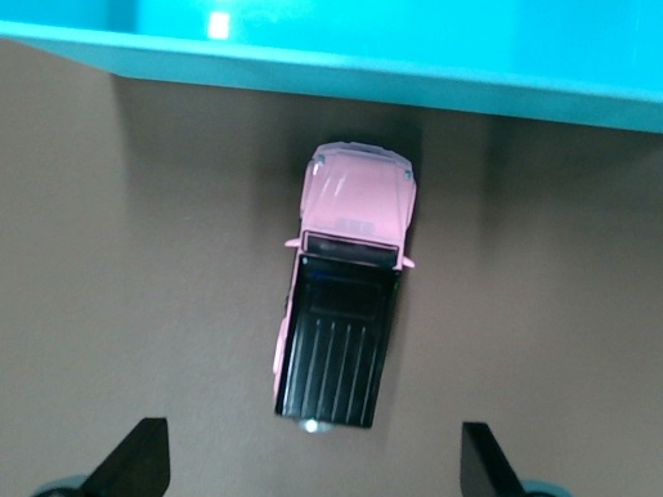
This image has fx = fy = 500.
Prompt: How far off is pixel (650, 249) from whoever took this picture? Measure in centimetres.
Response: Maybe 25.5 centimetres.

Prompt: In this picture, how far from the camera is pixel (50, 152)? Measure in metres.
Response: 0.250 metres, roughly.

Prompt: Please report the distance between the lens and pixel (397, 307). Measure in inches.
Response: It's 10.2 inches away.

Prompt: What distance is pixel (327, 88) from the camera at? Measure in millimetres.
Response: Approximately 213 millimetres.

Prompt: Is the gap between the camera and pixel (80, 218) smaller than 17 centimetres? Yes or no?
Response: no

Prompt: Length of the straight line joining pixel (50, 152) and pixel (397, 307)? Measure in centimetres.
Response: It comes to 19.0 centimetres.

